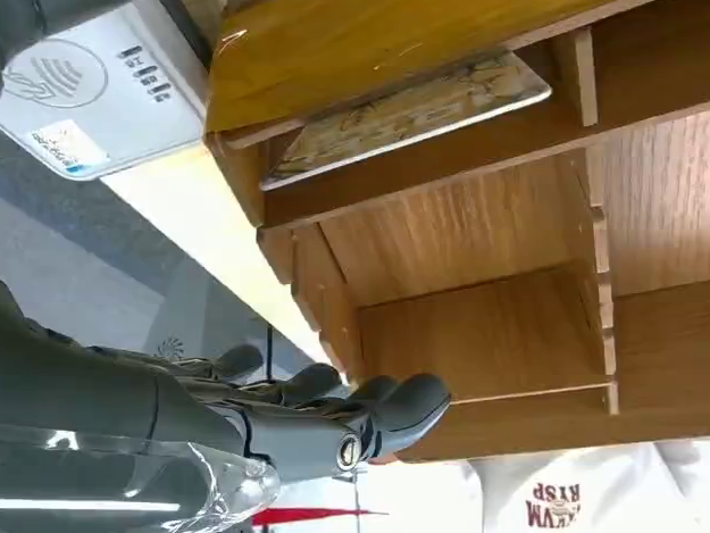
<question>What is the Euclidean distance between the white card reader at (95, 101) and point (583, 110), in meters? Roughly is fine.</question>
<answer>0.16</answer>
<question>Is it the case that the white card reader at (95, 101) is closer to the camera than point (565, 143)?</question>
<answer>No</answer>
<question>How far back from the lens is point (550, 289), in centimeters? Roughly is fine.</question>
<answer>22</answer>
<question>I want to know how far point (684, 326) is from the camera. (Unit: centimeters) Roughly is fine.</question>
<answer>22</answer>
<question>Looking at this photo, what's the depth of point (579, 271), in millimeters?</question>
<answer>206</answer>
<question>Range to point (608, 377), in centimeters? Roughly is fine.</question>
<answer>20</answer>
